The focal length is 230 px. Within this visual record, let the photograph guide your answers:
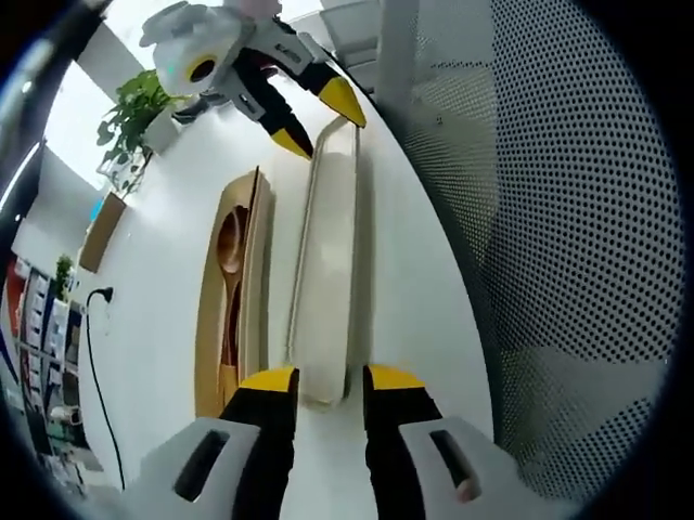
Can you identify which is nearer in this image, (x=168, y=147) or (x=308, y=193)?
(x=308, y=193)

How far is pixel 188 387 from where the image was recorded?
6.29 inches

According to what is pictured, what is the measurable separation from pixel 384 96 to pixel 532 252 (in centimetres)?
22.2

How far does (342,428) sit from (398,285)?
3.80 inches

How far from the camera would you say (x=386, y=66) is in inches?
6.91

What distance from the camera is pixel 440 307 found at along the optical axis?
4.90 inches

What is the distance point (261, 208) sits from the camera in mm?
188

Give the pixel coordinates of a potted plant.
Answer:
[128,108]

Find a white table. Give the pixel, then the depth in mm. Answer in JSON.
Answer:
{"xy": [152, 271], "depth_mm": 261}

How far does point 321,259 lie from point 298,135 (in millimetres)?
124

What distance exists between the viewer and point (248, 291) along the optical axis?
15.3 cm

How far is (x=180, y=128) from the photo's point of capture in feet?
2.11

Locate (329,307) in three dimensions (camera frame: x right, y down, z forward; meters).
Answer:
(-0.006, 0.029, 0.146)

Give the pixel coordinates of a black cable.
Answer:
(89,358)

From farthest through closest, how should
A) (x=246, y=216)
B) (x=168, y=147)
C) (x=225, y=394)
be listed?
(x=168, y=147), (x=246, y=216), (x=225, y=394)

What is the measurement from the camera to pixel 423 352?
0.12 meters

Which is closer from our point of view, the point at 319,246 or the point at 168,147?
the point at 319,246

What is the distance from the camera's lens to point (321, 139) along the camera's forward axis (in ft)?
0.68

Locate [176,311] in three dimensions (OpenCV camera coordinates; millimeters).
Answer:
(-178, 55, 204)

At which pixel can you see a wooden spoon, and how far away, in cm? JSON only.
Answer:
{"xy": [229, 245], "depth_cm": 17.3}

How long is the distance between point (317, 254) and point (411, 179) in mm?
95
